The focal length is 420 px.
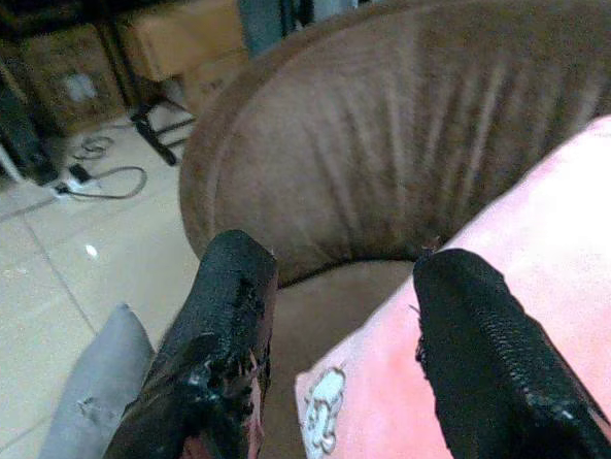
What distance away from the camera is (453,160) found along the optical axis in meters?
0.53

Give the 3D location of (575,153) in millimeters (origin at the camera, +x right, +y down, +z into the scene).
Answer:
(210, -59, 319)

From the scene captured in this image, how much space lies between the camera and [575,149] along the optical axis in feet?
1.06

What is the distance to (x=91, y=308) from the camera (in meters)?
1.09

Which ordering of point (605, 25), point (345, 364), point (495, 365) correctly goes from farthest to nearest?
point (605, 25) → point (345, 364) → point (495, 365)

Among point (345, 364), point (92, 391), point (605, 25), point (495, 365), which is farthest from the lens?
point (92, 391)

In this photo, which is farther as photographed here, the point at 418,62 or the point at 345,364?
the point at 418,62

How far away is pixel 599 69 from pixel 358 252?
367 millimetres

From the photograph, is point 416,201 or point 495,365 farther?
point 416,201

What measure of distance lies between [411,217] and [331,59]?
23.7cm

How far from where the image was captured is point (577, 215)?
278mm

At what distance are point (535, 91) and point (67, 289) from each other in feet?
3.87

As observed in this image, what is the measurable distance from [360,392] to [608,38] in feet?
1.47

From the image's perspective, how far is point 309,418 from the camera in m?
0.36

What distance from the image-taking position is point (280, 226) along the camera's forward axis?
0.56 metres

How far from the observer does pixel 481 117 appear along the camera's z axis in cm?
50.2

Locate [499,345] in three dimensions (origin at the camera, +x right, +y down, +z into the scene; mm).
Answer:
(31, 18, 65)

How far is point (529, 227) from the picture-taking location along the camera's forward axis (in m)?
0.28

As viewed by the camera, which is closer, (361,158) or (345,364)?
(345,364)

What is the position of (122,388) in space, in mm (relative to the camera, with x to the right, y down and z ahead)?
(-238, 206, 550)

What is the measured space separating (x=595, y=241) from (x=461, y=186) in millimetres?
280

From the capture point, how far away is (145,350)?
62.5 cm

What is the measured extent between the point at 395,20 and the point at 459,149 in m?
0.18
